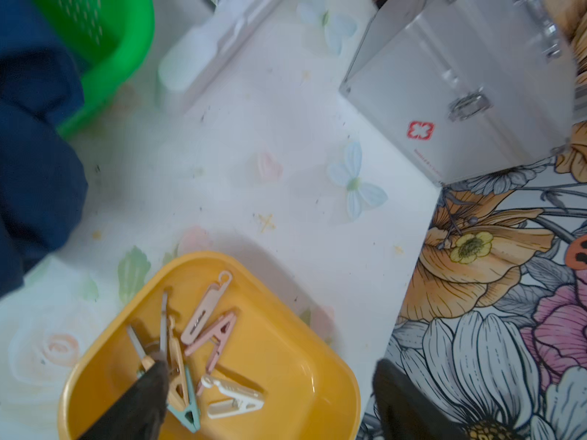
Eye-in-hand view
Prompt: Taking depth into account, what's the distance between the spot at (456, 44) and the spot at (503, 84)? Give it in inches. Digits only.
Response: 2.9

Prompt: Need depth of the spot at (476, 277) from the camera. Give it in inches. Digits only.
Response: 16.0

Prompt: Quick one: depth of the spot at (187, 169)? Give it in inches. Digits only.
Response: 10.4

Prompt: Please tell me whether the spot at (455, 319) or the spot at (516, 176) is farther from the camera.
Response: spot at (516, 176)

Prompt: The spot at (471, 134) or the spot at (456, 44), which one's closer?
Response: spot at (456, 44)

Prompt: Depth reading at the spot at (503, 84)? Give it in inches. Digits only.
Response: 12.2

